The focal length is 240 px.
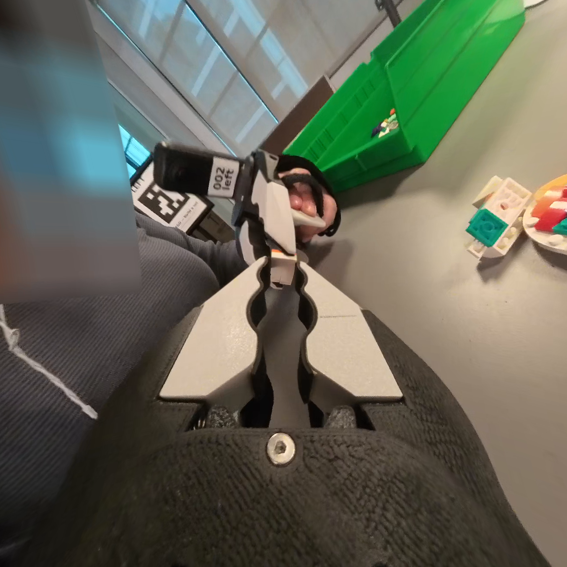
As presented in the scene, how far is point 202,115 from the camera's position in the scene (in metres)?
2.915

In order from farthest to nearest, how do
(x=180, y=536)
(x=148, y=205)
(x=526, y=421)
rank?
(x=148, y=205) > (x=526, y=421) > (x=180, y=536)

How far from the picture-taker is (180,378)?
0.069 metres

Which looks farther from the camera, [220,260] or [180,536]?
[220,260]

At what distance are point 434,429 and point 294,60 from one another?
3165 mm

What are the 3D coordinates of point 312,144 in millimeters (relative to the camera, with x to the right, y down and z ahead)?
(49, -238, 406)

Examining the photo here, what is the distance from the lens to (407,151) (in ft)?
0.802

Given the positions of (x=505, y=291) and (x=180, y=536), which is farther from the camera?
(x=505, y=291)

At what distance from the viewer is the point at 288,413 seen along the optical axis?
17.2cm

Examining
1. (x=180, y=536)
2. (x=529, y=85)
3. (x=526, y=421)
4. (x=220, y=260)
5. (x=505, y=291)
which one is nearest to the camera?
(x=180, y=536)

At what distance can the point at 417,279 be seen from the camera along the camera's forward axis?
0.168 meters

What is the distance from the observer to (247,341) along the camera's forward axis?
81 mm

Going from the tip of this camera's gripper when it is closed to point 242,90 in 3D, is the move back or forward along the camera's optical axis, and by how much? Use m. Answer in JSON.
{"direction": "forward", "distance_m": 2.466}

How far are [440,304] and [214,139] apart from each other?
11.595ft

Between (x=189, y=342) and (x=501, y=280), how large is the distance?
159mm

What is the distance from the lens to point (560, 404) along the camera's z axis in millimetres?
87

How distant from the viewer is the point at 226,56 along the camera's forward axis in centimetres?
243.7

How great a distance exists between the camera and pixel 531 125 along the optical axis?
0.186 m

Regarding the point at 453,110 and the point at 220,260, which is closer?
the point at 453,110

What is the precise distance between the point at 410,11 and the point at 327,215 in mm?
2817

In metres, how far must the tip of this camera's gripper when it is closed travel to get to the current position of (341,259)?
0.119

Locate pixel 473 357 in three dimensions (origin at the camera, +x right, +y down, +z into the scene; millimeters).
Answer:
(92, 36, 115)

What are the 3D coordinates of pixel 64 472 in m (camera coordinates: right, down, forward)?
(-0.159, 0.137, 0.173)

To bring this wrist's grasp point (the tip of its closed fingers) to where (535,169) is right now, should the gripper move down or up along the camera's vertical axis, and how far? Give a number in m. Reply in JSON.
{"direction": "up", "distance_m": 0.063}

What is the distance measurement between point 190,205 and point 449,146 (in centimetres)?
102.3

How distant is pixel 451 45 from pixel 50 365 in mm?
472

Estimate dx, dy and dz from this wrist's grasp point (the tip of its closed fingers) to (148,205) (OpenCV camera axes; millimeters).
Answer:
(-567, -315, 849)
